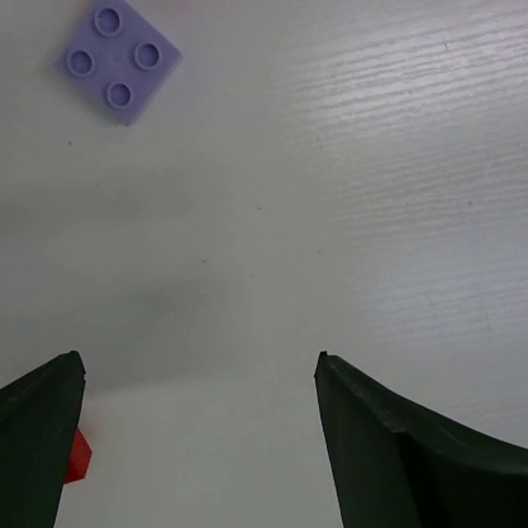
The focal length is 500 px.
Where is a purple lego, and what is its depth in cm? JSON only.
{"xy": [118, 57], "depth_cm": 17.0}
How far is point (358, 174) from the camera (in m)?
0.202
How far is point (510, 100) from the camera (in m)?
0.192
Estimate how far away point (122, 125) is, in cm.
19.3
